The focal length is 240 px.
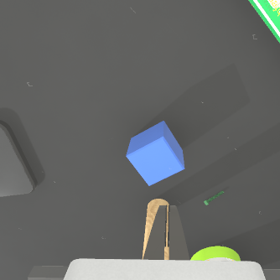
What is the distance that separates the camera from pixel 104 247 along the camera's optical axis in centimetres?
28.2

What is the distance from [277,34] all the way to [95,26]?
0.130 m

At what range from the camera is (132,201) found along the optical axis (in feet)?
0.813

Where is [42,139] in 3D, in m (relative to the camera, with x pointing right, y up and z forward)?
(-0.083, 0.000, 0.225)

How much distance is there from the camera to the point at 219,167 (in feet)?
0.722

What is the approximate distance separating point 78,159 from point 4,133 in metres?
0.061

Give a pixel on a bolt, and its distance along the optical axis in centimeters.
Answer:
[213,198], 23.2 centimeters

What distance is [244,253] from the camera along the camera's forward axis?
0.884ft

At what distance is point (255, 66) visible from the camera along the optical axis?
0.177m

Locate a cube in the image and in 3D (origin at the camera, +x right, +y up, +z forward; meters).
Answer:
[156,153], at (0.013, -0.011, 0.182)

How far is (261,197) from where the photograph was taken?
0.757 feet

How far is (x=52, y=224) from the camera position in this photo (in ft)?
0.892

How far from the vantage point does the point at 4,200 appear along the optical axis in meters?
0.262

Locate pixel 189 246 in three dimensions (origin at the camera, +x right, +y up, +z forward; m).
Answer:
(0.058, -0.124, 0.271)
